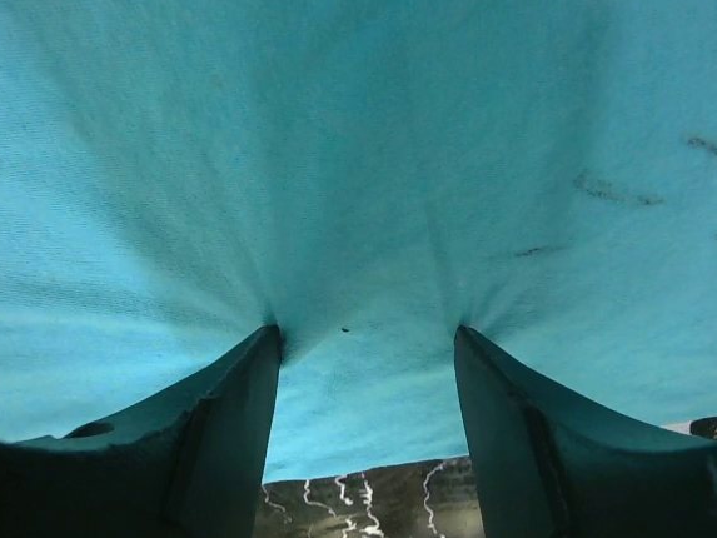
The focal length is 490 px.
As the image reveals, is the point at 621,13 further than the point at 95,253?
No

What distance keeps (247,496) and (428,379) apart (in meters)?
0.072

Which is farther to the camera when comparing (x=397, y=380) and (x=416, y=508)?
(x=416, y=508)

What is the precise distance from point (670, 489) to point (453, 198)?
0.267ft

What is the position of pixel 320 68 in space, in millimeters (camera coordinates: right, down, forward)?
(-7, -40, 98)

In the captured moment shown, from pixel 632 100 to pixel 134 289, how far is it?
0.428 feet

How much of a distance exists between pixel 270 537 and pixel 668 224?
0.737 feet

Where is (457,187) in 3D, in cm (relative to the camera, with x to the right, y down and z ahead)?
(2.3, -1.9, 11.6)

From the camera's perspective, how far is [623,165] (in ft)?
0.367

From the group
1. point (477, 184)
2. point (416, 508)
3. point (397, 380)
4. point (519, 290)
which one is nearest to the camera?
point (477, 184)

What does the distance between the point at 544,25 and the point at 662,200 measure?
5.5 cm

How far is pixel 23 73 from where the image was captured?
9.8 cm

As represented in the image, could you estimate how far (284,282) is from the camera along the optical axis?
13.5cm

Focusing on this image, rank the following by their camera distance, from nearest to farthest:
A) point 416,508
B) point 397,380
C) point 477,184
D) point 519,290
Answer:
point 477,184 → point 519,290 → point 397,380 → point 416,508

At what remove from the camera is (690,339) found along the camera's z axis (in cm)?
14.8

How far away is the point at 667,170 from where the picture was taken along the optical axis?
11.2cm

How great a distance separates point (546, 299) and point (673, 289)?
0.036m

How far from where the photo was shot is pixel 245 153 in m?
0.110

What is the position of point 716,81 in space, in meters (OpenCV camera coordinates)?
(0.074, -0.039, 0.099)

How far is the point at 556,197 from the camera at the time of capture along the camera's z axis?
117 mm

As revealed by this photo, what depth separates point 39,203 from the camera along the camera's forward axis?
0.117m

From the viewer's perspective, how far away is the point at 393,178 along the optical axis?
0.114 metres

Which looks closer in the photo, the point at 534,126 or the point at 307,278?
the point at 534,126
